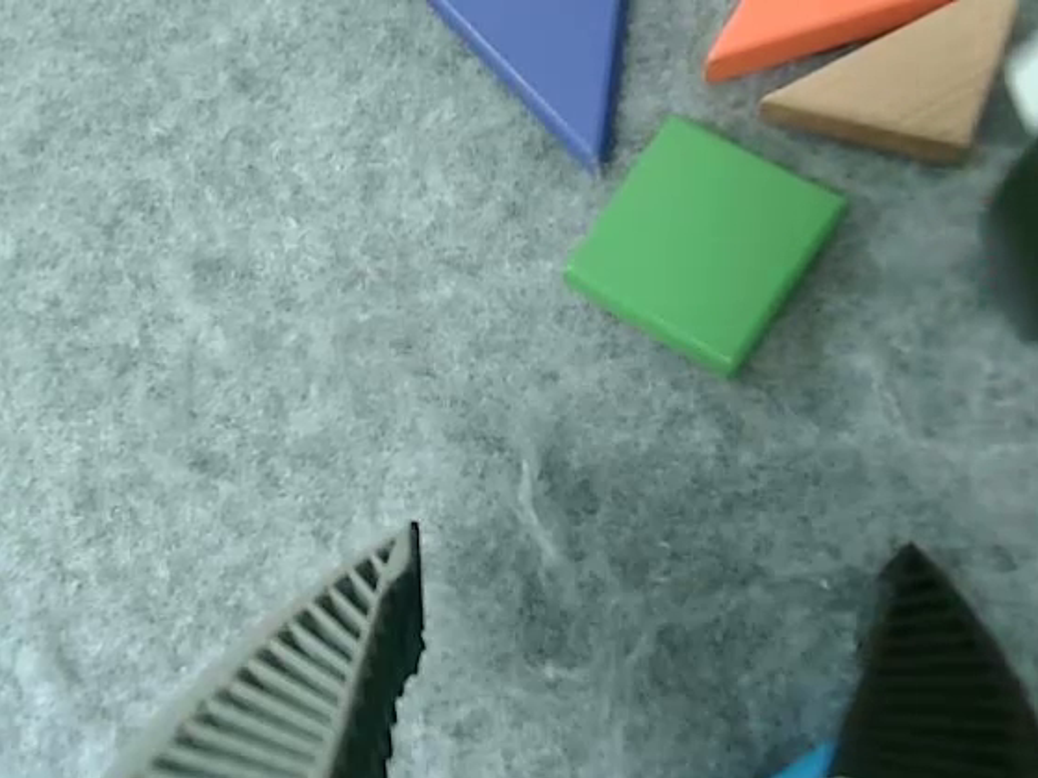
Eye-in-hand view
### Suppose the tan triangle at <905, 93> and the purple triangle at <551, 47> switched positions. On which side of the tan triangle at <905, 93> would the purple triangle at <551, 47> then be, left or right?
right

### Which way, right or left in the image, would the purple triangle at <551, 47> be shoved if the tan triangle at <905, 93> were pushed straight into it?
left

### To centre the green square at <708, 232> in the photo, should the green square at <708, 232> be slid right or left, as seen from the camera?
left

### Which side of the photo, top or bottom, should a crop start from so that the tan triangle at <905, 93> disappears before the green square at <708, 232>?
top

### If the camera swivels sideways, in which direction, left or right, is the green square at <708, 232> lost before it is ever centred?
left

